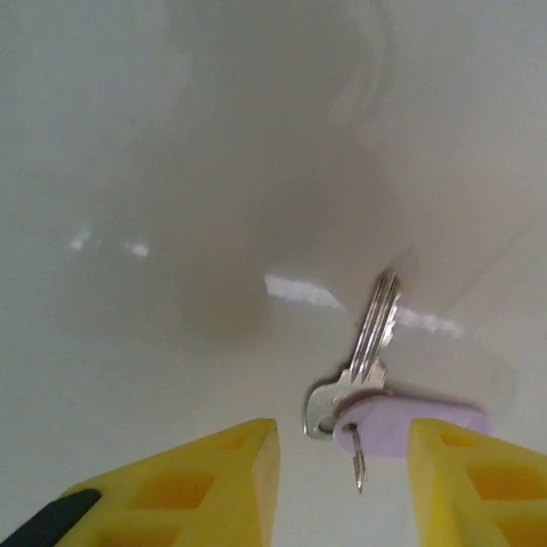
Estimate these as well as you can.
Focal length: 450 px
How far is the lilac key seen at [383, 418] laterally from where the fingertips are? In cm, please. Right by 1.1 centimetres.
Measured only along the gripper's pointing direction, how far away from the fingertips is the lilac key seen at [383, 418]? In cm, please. About 2.5 centimetres.
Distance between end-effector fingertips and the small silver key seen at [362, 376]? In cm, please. About 2.6 centimetres.
